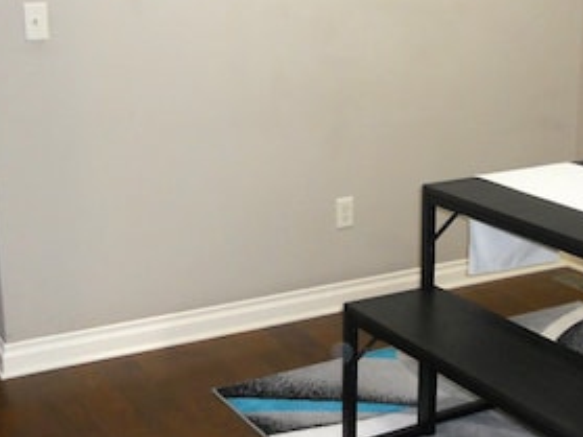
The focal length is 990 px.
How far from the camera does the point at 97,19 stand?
3148mm

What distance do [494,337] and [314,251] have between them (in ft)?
4.39

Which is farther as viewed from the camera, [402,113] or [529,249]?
[402,113]

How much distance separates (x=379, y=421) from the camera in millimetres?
2908

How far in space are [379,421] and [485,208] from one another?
2.49 ft

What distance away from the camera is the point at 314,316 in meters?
3.75

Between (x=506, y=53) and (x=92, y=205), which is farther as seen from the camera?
(x=506, y=53)

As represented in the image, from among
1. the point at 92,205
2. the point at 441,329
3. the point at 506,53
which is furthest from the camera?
the point at 506,53

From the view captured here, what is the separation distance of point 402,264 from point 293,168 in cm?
67

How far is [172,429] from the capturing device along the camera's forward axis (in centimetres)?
293

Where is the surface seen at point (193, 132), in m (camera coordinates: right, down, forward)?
(-0.33, -0.29, 3.39)

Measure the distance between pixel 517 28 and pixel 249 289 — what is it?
1.49 meters

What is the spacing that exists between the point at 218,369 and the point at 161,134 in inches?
31.5

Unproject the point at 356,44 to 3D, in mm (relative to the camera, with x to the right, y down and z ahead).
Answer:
(237, -634, 3590)

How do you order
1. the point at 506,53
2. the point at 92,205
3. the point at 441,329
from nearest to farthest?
the point at 441,329
the point at 92,205
the point at 506,53

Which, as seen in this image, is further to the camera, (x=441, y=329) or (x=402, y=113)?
(x=402, y=113)

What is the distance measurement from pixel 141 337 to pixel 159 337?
2.6 inches

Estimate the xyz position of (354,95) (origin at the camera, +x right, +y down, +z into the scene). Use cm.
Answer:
(23, -46, 364)

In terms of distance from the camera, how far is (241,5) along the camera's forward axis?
11.0ft

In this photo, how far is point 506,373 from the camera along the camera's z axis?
2.27m

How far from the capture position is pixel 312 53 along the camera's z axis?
3.52 meters

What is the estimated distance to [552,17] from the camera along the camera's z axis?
397cm

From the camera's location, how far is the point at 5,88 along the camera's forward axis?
3.08m
